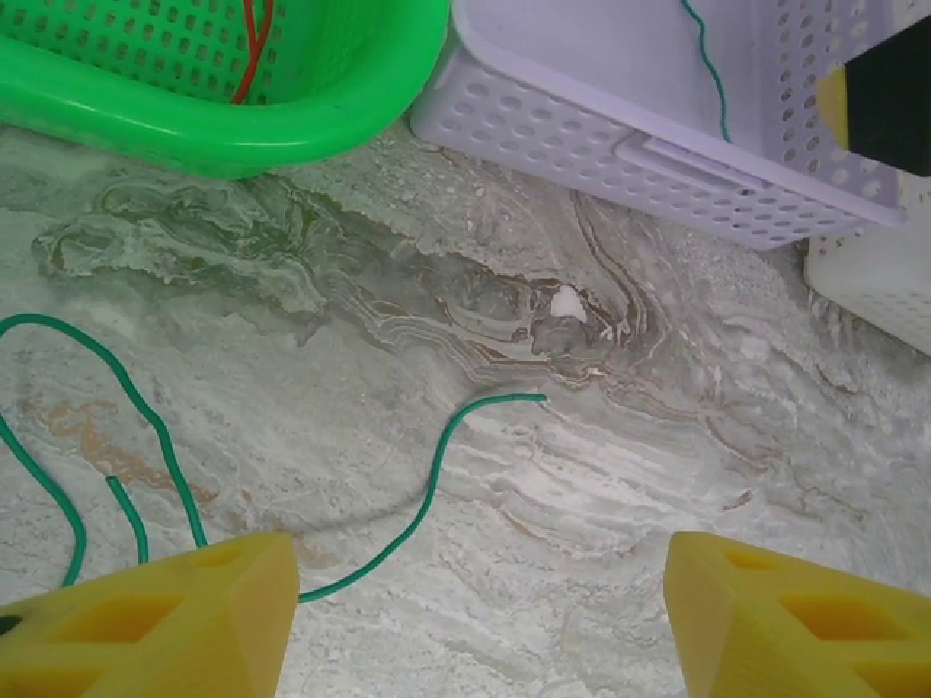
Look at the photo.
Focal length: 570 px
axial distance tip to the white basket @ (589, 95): 0.167 metres.
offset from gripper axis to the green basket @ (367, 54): 0.035 metres to the left, then 0.078 metres up.
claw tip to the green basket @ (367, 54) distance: 0.151 metres.
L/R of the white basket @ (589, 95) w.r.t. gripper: Right.
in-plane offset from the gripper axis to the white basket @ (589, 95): 0.041 metres to the right, then 0.066 metres up.
